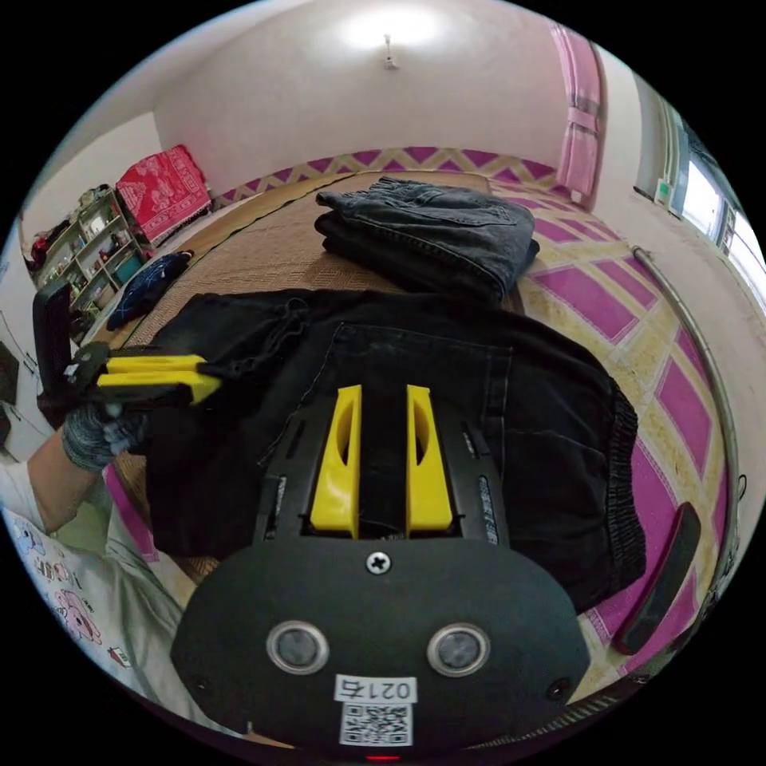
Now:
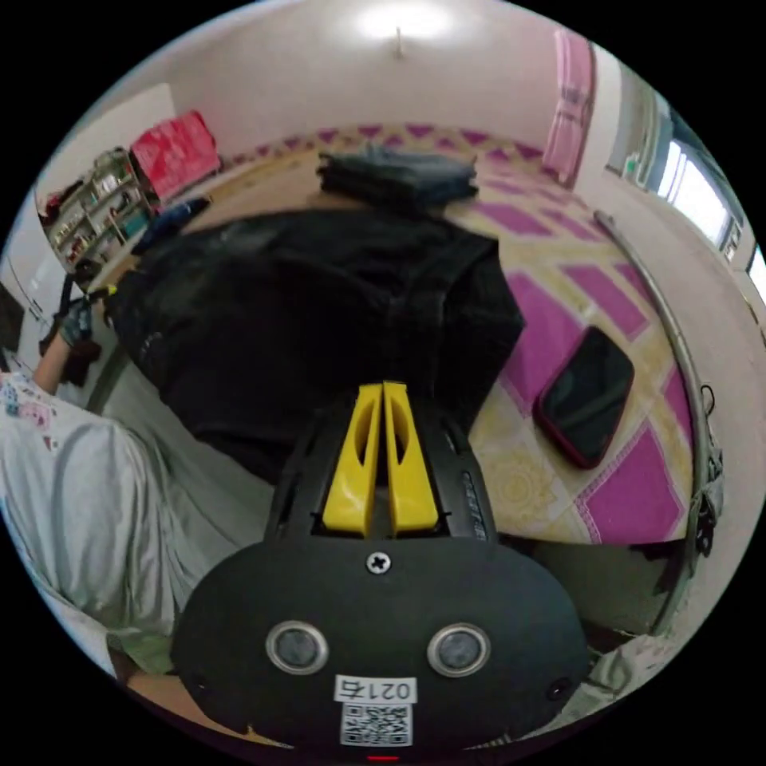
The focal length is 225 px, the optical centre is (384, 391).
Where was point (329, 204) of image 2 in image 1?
[362, 282]
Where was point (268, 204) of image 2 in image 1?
[268, 271]
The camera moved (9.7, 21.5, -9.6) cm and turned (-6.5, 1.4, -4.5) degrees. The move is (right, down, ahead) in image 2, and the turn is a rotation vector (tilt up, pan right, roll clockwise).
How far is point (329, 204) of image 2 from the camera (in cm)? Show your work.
In image 1: (362, 282)
Lens distortion: too large to triangulate
Depth ≈ 39.3 cm
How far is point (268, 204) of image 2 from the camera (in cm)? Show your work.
In image 1: (268, 271)
Lens distortion: too large to triangulate
Depth ≈ 45.4 cm
